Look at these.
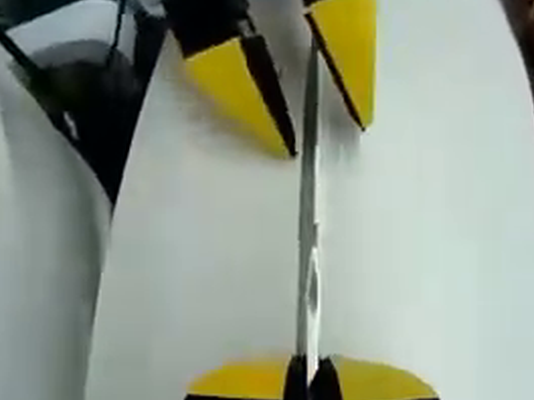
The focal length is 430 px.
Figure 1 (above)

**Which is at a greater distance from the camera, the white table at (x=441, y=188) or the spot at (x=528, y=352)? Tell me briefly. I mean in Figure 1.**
the white table at (x=441, y=188)

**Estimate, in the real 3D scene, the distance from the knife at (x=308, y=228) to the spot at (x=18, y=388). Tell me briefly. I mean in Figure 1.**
Approximately 121 millimetres.

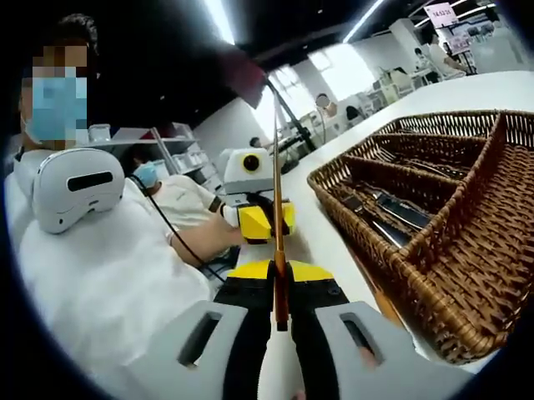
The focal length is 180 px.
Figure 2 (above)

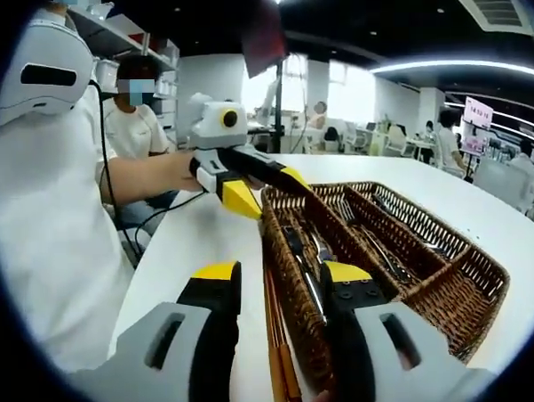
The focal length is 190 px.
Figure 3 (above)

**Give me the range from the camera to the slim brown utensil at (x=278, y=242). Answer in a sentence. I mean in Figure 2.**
The depth is 122 millimetres.

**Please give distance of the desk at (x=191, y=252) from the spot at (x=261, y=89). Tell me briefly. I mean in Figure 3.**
3622 millimetres

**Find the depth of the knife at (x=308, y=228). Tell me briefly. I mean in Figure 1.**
Somewhere near 148 millimetres.

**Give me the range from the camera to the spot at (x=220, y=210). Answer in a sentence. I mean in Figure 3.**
It's roughly 350 millimetres from the lens.

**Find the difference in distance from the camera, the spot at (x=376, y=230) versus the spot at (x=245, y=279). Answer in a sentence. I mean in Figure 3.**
It's 52 millimetres farther away.

